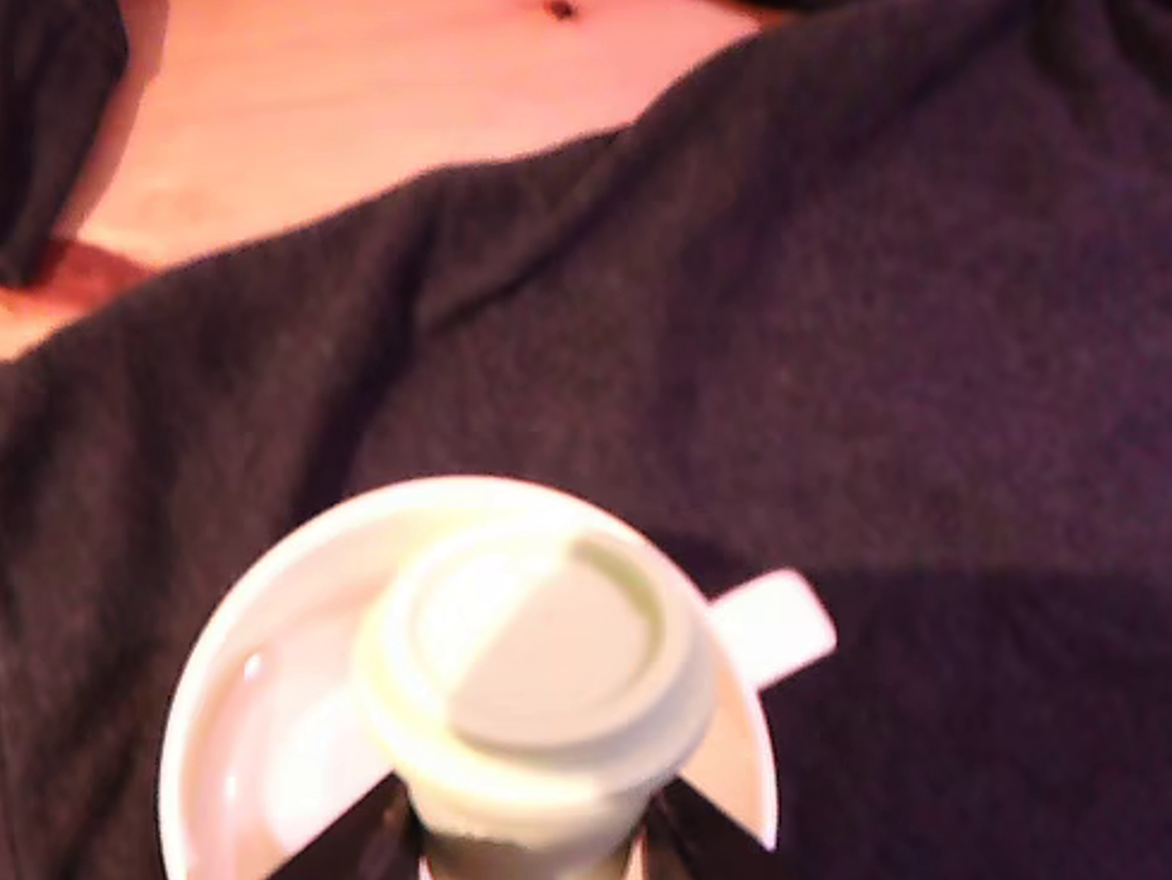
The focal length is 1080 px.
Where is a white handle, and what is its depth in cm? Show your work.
Location: (775, 629)
Edge pixels: (749, 583), (796, 669)
Apparent size = √((796 − 749)² + (669 − 583)²) = 98 px
Real size ≈ 1.5 cm
Distance = focal length × real size / apparent size = 1080 × 1.5 / 98 = 16.5 cm
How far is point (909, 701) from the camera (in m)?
0.236
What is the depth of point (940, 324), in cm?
27.2
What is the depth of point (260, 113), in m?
0.273
